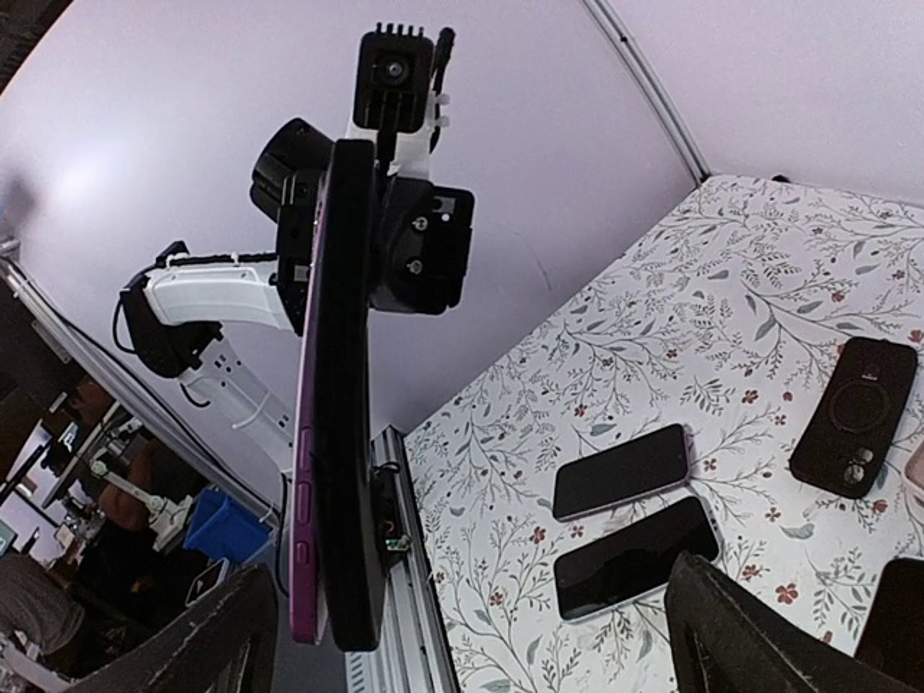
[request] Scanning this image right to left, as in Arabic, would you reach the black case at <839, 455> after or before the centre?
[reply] Before
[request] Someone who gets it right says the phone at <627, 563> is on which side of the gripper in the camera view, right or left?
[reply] Right
